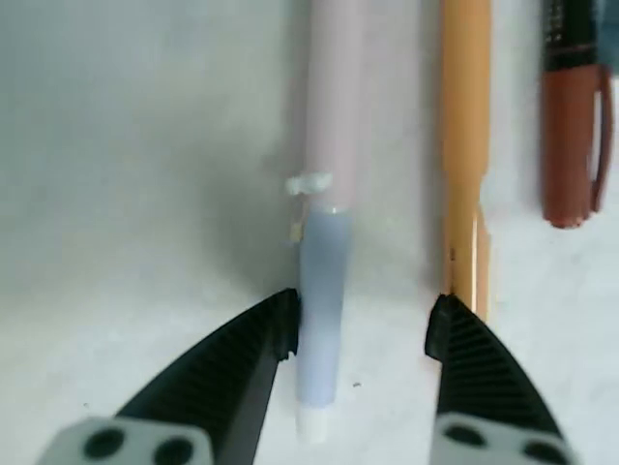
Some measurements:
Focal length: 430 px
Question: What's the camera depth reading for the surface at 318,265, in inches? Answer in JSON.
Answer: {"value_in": 5}

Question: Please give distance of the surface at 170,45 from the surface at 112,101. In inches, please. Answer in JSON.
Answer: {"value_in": 1}

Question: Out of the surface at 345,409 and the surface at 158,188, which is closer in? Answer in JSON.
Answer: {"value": "surface at 158,188"}

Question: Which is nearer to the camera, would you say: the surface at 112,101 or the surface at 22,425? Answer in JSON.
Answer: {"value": "surface at 112,101"}

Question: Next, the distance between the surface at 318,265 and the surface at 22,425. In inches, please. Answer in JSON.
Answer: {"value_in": 5}

